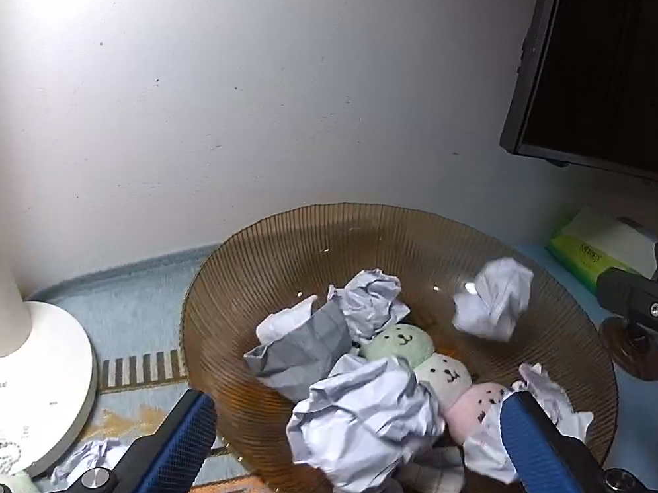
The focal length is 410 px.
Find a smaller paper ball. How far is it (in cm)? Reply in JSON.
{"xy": [495, 300], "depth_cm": 26.2}
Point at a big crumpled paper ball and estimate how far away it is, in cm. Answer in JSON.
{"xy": [366, 431], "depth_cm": 15.5}
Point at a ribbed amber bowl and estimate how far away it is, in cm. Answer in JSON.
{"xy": [293, 253], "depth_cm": 30.2}
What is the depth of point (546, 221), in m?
0.480
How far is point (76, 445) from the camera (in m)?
0.190
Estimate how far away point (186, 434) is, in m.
0.092
